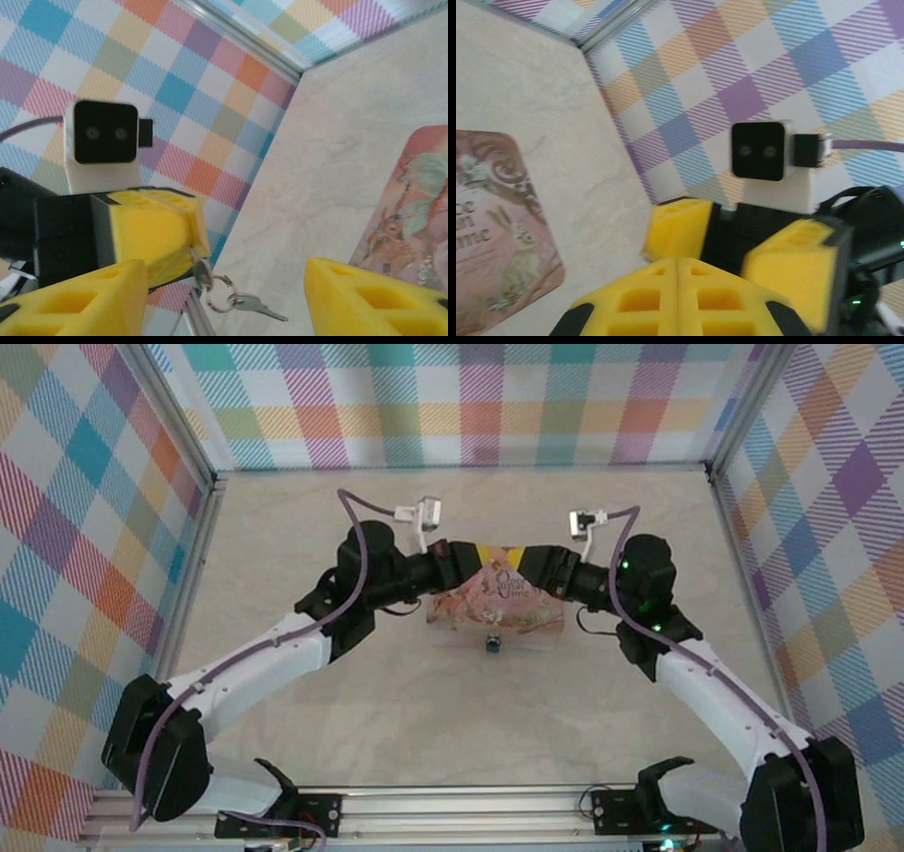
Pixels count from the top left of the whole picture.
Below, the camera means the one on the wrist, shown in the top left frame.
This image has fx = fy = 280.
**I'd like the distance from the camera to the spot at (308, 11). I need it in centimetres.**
62.0 centimetres

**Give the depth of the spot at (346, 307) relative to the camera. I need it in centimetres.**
6.4 centimetres

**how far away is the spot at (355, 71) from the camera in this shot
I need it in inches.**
22.7 inches

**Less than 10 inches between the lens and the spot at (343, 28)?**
no

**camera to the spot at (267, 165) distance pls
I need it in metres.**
0.736 metres

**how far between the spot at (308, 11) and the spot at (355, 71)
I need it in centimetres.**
18.1 centimetres

